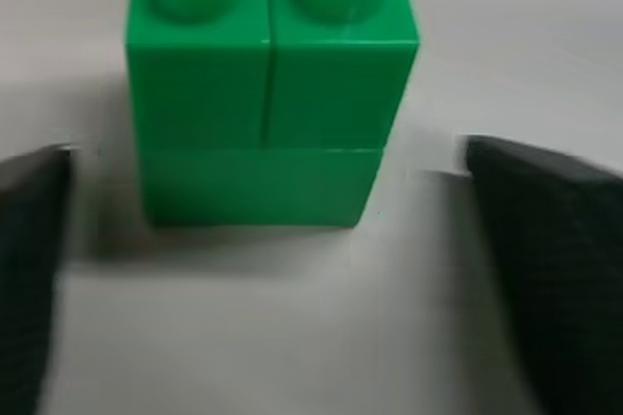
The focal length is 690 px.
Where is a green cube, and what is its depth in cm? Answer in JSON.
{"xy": [200, 35], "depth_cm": 7.4}
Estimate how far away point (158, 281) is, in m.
0.093
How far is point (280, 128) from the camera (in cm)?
8.3
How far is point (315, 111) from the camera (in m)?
0.081
